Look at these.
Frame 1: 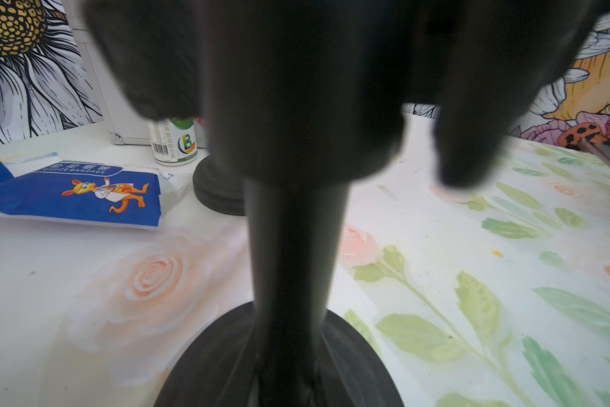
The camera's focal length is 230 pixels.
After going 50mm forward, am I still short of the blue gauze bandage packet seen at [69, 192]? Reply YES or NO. YES
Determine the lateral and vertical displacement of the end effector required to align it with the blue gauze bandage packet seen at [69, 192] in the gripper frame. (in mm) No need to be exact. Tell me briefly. 168mm to the left and 14mm up, roughly.
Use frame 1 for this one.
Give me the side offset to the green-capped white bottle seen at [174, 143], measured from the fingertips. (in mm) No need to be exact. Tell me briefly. It's 131mm to the left.
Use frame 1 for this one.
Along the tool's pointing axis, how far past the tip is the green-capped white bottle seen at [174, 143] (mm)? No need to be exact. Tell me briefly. 208mm or so.
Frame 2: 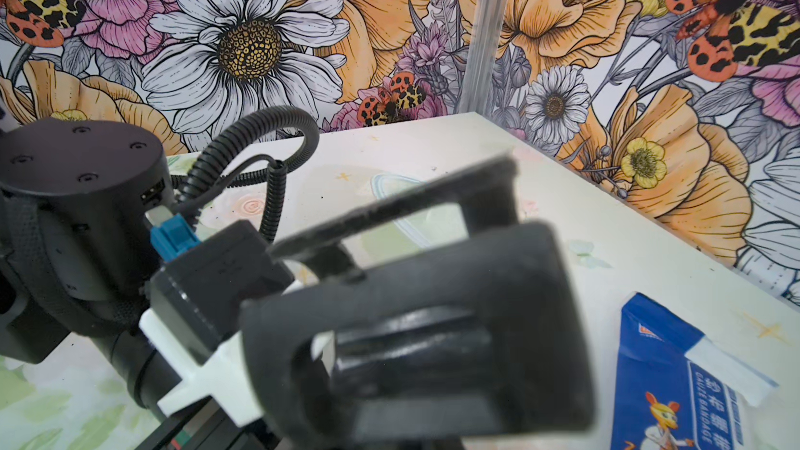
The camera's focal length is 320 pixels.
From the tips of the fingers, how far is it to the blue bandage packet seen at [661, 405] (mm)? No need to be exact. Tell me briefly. Something like 223mm.
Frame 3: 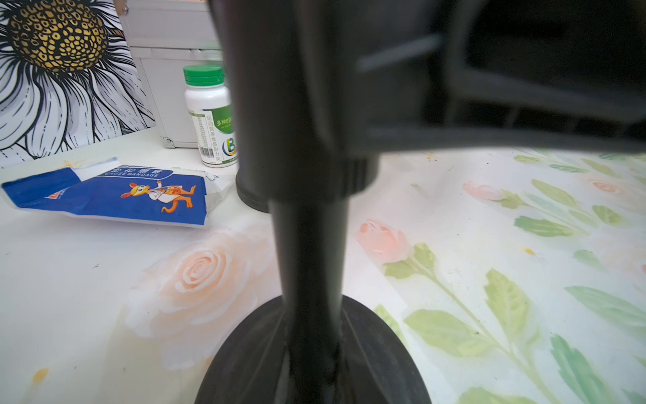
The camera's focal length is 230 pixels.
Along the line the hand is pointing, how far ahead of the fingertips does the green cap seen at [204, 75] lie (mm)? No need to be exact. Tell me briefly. It's 217mm.
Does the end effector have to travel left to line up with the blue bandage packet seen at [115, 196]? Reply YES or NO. YES
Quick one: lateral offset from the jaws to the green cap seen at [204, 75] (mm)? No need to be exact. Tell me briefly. 123mm to the left.
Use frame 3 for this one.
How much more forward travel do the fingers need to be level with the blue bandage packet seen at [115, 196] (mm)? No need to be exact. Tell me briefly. Roughly 110mm.
